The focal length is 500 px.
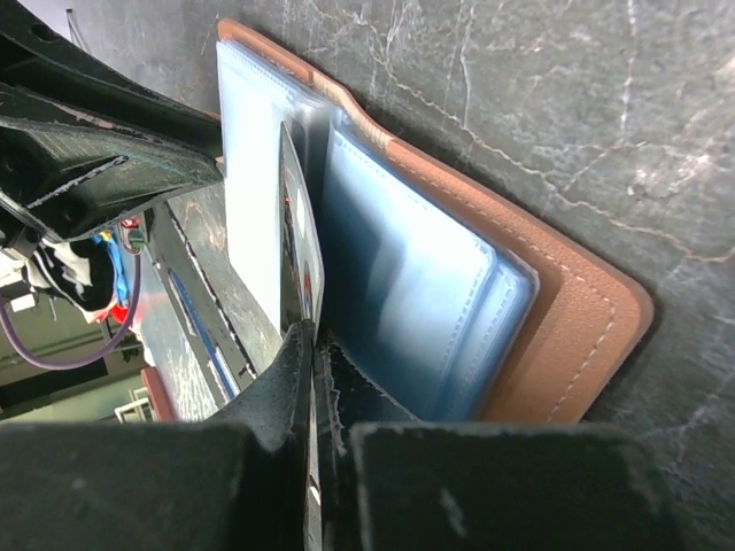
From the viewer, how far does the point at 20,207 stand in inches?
7.17

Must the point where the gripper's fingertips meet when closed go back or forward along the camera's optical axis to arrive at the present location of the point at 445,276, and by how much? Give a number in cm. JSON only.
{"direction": "back", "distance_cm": 5.0}

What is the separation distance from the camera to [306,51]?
5.43 inches

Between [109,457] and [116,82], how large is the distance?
19.1 centimetres

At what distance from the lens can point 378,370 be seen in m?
0.13

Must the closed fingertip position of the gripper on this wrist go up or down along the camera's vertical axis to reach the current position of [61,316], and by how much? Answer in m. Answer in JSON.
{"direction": "down", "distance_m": 0.371}

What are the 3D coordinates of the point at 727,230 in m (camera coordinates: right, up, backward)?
(0.044, 0.006, -0.065)

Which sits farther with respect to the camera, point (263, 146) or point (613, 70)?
point (263, 146)

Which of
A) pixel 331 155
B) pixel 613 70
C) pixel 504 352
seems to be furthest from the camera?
pixel 331 155

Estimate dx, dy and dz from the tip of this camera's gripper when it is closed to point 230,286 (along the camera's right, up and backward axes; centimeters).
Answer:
(-6.2, 1.1, -12.7)

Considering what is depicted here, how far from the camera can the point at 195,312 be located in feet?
1.23

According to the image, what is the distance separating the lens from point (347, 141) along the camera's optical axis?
0.391 ft

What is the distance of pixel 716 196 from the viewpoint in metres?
0.07

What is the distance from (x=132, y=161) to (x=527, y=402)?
0.16 metres

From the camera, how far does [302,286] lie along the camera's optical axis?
0.15 meters

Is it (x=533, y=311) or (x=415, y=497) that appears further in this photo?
(x=533, y=311)

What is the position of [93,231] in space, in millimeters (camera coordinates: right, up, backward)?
(-118, 19, -202)

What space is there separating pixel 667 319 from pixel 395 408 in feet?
0.14

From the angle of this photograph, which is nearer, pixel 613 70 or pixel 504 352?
pixel 613 70

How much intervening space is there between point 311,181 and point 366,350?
0.05 meters

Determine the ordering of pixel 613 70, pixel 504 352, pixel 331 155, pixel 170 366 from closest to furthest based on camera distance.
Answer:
pixel 613 70 → pixel 504 352 → pixel 331 155 → pixel 170 366

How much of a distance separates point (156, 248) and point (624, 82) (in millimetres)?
441

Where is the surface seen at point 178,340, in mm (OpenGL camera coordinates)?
(-187, -64, -474)

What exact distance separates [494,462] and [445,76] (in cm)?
8.2

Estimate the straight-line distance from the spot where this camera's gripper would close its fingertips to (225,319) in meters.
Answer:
0.17

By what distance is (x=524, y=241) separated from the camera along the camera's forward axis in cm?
8.8

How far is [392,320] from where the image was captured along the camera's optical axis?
0.12m
